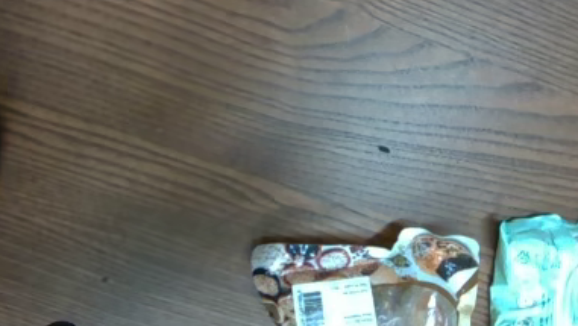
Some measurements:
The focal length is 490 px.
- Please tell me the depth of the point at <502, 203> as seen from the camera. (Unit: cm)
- roughly 33.6 centimetres
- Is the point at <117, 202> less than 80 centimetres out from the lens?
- yes
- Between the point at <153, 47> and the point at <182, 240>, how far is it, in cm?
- roughly 12.6 centimetres
